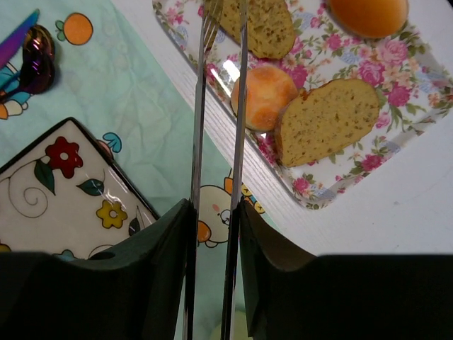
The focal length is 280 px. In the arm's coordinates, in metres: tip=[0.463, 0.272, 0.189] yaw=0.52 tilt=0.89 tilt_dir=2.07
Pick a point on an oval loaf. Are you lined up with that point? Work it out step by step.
Oval loaf: at (269, 29)
Going straight down, the gripper lands at: (217, 189)
Gap right in the image: about 0.050 m
Gap up in the image: about 0.162 m
Image right, in the arm's axes = (cos(yaw), sin(yaw)) = (cos(0.52), sin(0.52)) = (0.868, 0.497)
Image up, in the arm's axes = (-sin(yaw), cos(yaw)) = (-0.497, 0.868)
Move = gap right * image right + gap up * image up = 0.050 * (0.868, 0.497) + 0.162 * (-0.497, 0.868) = (-0.037, 0.165) m
Target = tip + move = (0.463, 0.272) + (-0.037, 0.165) = (0.426, 0.437) m
Distance to move = sqrt((-0.037)^2 + 0.165^2) = 0.169 m
Lined up (within 0.02 m)? 0.169 >= 0.02, so no
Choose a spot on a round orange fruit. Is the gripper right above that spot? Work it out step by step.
Round orange fruit: at (367, 14)
Going straight down, the gripper lands at: (217, 189)
Gap right in the image: about 0.148 m
Gap up in the image: about 0.177 m
Image right, in the arm's axes = (cos(yaw), sin(yaw)) = (cos(0.52), sin(0.52)) = (0.868, 0.497)
Image up, in the arm's axes = (-sin(yaw), cos(yaw)) = (-0.497, 0.868)
Move = gap right * image right + gap up * image up = 0.148 * (0.868, 0.497) + 0.177 * (-0.497, 0.868) = (0.040, 0.227) m
Target = tip + move = (0.463, 0.272) + (0.040, 0.227) = (0.503, 0.499) m
Distance to move = sqrt(0.040^2 + 0.227^2) = 0.230 m
Lined up (within 0.02 m)? 0.230 >= 0.02, so no
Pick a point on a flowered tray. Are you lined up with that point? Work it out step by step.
Flowered tray: at (396, 99)
Going straight down, the gripper lands at: (217, 189)
Gap right in the image: about 0.201 m
Gap up in the image: about 0.103 m
Image right, in the arm's axes = (cos(yaw), sin(yaw)) = (cos(0.52), sin(0.52)) = (0.868, 0.497)
Image up, in the arm's axes = (-sin(yaw), cos(yaw)) = (-0.497, 0.868)
Move = gap right * image right + gap up * image up = 0.201 * (0.868, 0.497) + 0.103 * (-0.497, 0.868) = (0.123, 0.189) m
Target = tip + move = (0.463, 0.272) + (0.123, 0.189) = (0.586, 0.461) m
Distance to move = sqrt(0.123^2 + 0.189^2) = 0.225 m
Lined up (within 0.02 m)? 0.225 >= 0.02, so no
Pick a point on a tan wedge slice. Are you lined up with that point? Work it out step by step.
Tan wedge slice: at (325, 120)
Going straight down, the gripper lands at: (217, 189)
Gap right in the image: about 0.105 m
Gap up in the image: about 0.070 m
Image right, in the arm's axes = (cos(yaw), sin(yaw)) = (cos(0.52), sin(0.52)) = (0.868, 0.497)
Image up, in the arm's axes = (-sin(yaw), cos(yaw)) = (-0.497, 0.868)
Move = gap right * image right + gap up * image up = 0.105 * (0.868, 0.497) + 0.070 * (-0.497, 0.868) = (0.056, 0.113) m
Target = tip + move = (0.463, 0.272) + (0.056, 0.113) = (0.519, 0.385) m
Distance to move = sqrt(0.056^2 + 0.113^2) = 0.126 m
Lined up (within 0.02 m)? 0.126 >= 0.02, so no
